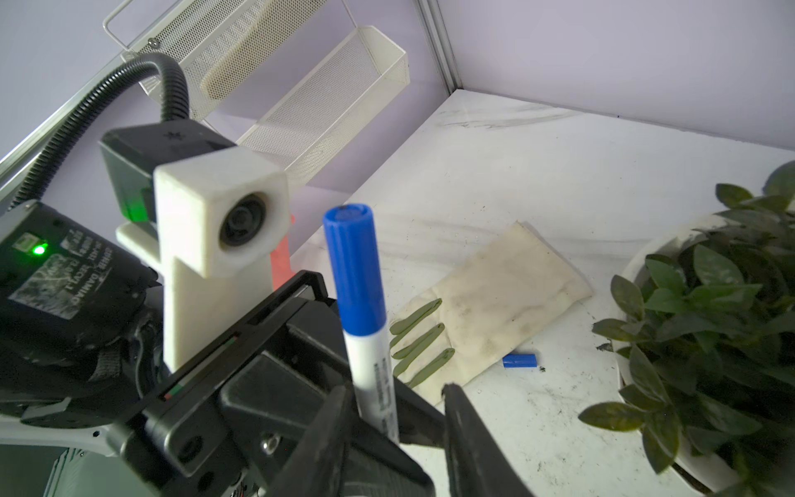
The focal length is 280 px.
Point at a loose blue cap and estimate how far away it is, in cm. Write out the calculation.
Position in the image: (520, 360)
Endpoints: (502, 360), (536, 360)
Apparent size = 536 - 502 = 34 px
Actual size ~ 3.5 cm
Depth = focal length * actual size / apparent size = 280 * 3.5 / 34 = 28.8 cm
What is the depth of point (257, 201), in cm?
9.1
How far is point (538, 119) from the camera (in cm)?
49.2
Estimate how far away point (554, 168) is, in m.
0.425
